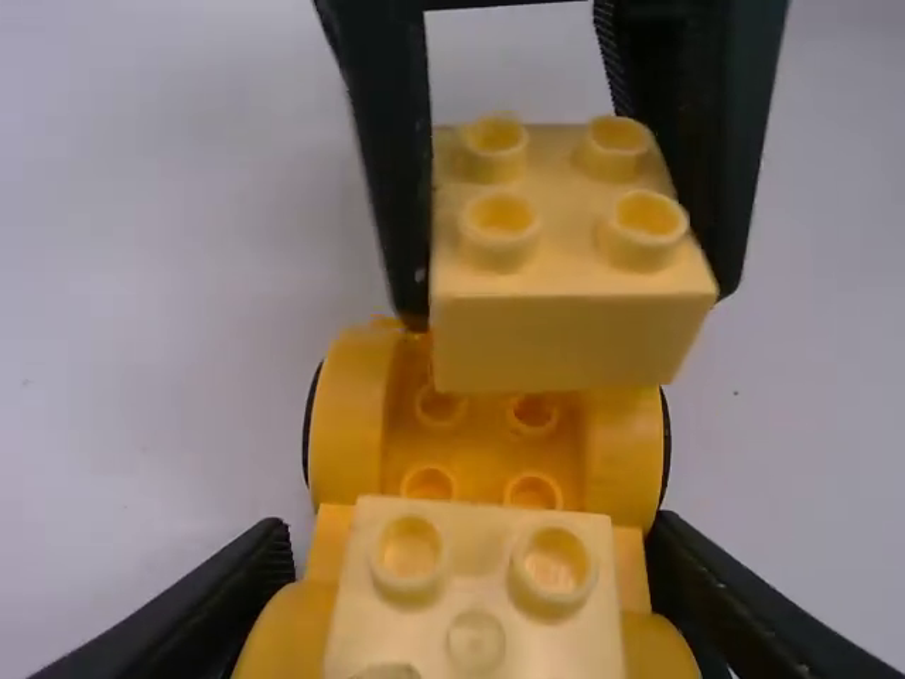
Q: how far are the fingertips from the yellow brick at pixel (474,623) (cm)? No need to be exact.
Around 4cm.
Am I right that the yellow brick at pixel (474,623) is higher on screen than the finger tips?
No.
